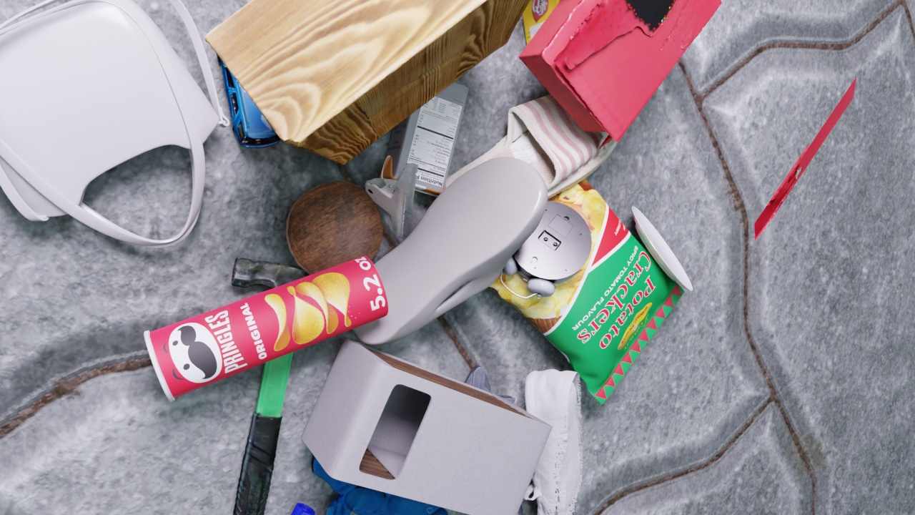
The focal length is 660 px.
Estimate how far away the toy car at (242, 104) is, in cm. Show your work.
Edge pixels: (218, 58), (278, 141)
Real size across the line of sight ≈ 10.3 cm
Size in pixels = √((278 - 218)² + (141 - 58)²) = 102 px
Distance from the camera = focal length × real size / size in pixels = 660 × 10.3 / 102 = 66.6 cm
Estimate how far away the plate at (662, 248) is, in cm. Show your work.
Edge pixels: (631, 207), (691, 291)
Real size across the line of sight ≈ 13.7 cm
Size in pixels = √((691 - 631)² + (291 - 207)²) = 103 px
Distance from the camera = focal length × real size / size in pixels = 660 × 13.7 / 103 = 87.8 cm
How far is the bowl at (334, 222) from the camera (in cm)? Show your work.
Edge pixels: (286, 228), (383, 228)
Real size across the line of sight ≈ 10.6 cm
Size in pixels = 383 - 286 = 97 px
Distance from the camera = focal length × real size / size in pixels = 660 × 10.6 / 97 = 72.1 cm
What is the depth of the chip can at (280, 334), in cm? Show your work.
Edge pixels: (154, 368), (384, 288)
Real size across the line of sight ≈ 24.0 cm
Size in pixels = √((384 - 154)² + (368 - 288)²) = 244 px
Distance from the camera = focal length × real size / size in pixels = 660 × 24.0 / 244 = 64.9 cm
